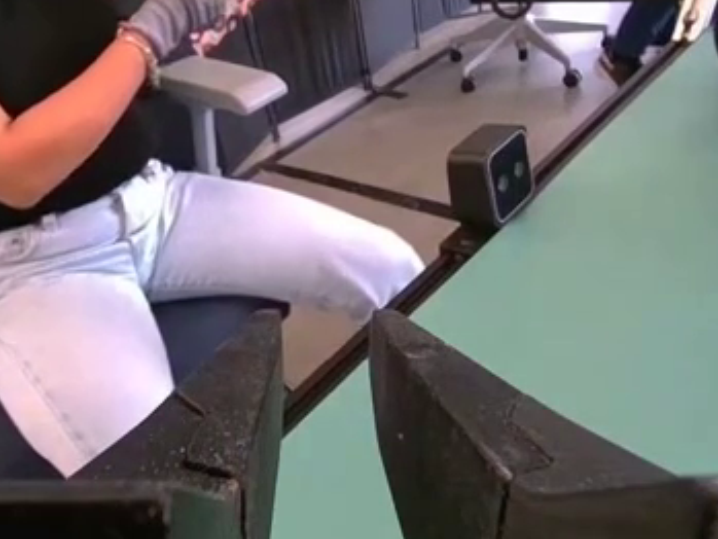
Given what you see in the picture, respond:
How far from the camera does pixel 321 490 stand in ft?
0.867

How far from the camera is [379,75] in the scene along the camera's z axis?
2757 mm

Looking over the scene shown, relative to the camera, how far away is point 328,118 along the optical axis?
257.4cm

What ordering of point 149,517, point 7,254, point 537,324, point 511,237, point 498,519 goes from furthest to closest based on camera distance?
point 7,254 > point 511,237 > point 537,324 > point 498,519 > point 149,517

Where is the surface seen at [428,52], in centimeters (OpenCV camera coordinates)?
(29.6, -94.4, 291.2)

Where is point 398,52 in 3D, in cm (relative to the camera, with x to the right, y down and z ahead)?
(15.7, -91.1, 279.7)

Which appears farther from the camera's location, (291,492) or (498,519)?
(291,492)

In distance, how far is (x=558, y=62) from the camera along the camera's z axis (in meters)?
2.613

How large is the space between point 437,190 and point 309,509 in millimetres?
1775

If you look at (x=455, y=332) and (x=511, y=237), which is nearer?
(x=455, y=332)

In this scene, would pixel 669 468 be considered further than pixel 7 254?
No

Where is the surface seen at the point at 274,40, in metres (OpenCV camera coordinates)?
(-0.301, -0.812, 2.308)

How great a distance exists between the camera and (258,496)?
0.212 ft

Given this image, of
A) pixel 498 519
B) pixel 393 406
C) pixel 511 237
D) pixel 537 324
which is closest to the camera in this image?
pixel 498 519

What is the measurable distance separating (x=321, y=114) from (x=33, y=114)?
2.044 metres

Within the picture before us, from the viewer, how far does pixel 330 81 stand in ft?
8.412

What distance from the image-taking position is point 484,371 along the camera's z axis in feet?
0.282

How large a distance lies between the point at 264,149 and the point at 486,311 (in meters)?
2.191

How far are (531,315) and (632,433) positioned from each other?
0.077 meters

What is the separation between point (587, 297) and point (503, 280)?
41mm

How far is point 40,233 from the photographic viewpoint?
2.150ft

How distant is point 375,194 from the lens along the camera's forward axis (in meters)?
2.044

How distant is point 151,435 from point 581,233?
0.348 metres
